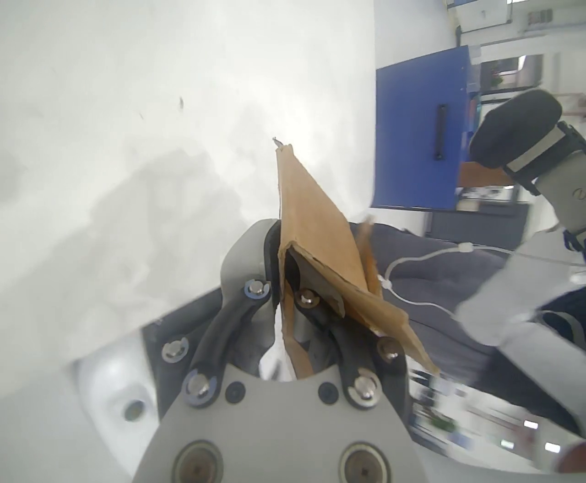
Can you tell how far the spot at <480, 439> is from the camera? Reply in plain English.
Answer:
328.2 centimeters from the camera.
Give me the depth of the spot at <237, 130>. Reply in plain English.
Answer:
Estimated at 26.8 centimeters.
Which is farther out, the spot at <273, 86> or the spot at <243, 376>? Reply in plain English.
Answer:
The spot at <273, 86>, it's more distant.
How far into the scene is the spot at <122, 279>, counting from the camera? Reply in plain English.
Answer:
Somewhere near 20.1 centimeters.
